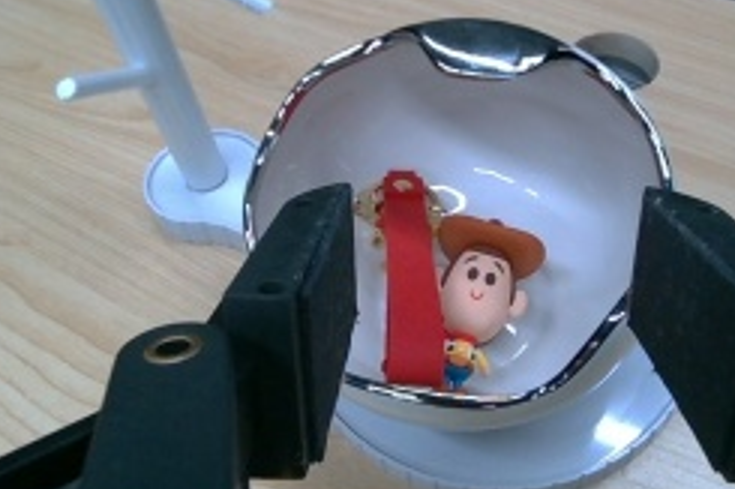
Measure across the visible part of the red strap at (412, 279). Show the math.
Real size ≈ 1.6 cm
Edge pixels: (388, 281), (436, 279)
Size in the image = √((436 - 388)² + (281 - 279)²) = 48 px
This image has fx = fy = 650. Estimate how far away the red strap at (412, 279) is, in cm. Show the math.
Distance from the camera = focal length × real size / size in the image = 650 × 1.6 / 48 = 21.7 cm
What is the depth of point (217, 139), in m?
0.320
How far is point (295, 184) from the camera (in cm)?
22.7
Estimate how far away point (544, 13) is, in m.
0.392
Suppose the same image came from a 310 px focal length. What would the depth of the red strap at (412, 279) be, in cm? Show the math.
Distance from the camera = focal length × real size / size in the image = 310 × 1.6 / 48 = 10.3 cm
